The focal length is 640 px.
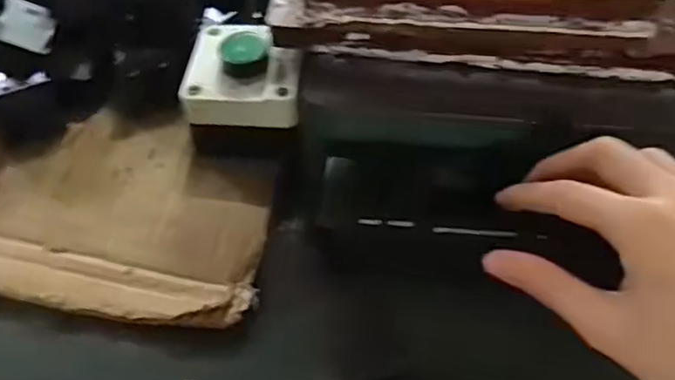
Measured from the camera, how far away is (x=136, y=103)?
15.89 inches

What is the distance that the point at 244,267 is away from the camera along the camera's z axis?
0.35 metres

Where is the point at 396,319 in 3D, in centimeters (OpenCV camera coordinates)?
(2.8, 6.3, 32.9)

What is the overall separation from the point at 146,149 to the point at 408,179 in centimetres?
16.7

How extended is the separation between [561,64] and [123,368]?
27.1cm

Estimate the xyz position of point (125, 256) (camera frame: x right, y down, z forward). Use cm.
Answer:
(-11.9, 3.7, 35.1)

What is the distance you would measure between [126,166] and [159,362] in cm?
12.7

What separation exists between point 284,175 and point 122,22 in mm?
148

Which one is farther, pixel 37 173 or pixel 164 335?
pixel 37 173

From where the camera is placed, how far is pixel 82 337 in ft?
1.05

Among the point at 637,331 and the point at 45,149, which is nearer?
the point at 637,331

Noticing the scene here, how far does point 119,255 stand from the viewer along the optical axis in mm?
350

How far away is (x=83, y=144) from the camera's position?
0.39m

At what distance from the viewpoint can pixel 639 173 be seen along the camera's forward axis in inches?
10.97

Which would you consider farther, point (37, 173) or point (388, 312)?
point (37, 173)

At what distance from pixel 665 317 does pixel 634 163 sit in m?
0.06

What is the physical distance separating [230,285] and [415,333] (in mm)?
97

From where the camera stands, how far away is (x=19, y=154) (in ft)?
1.27

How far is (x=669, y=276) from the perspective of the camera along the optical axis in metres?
0.26

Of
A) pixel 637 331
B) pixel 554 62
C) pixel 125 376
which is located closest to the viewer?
pixel 637 331

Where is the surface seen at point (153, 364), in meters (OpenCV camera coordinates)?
(-0.092, 0.087, 0.319)

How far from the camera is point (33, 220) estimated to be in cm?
36.1

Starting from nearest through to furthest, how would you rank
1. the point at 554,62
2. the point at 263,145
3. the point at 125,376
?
the point at 125,376
the point at 554,62
the point at 263,145
